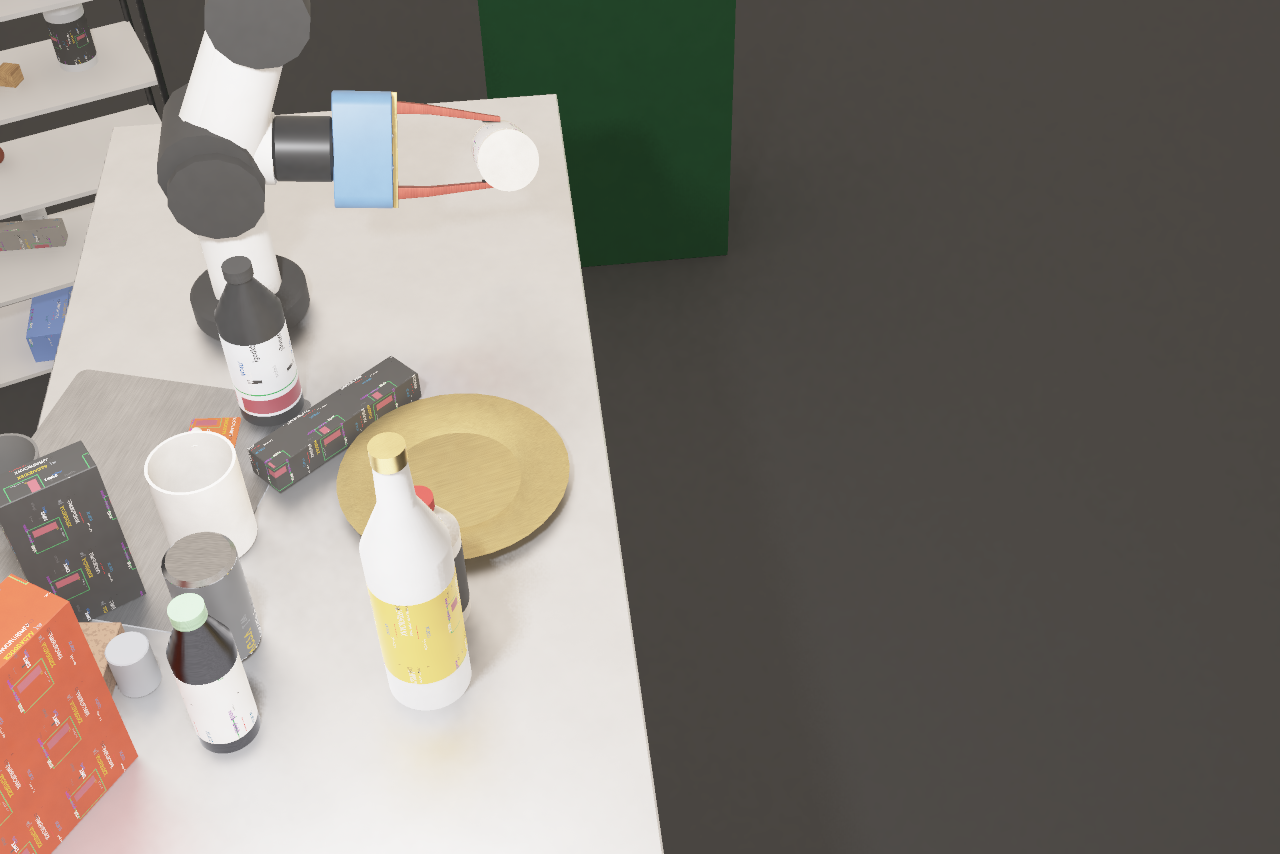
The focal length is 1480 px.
How far is the bottle located at (210, 677) from where the picture was taken? Tell me briefly. Answer: That's 1.24 m.
distance from camera to the mug located at (196, 471)? Tell me briefly. Answer: Around 1.48 m.
How far off is the can located at (215, 582) from whoever took this picture? Tell me briefly. Answer: Depth: 1.30 m.
Pick the farther one: the spot at (262, 418) or the spot at (53, 144). Tell me briefly. Answer: That would be the spot at (53, 144).
I need to know: is the spot at (821, 383) over 1 m from the camera? Answer: Yes.
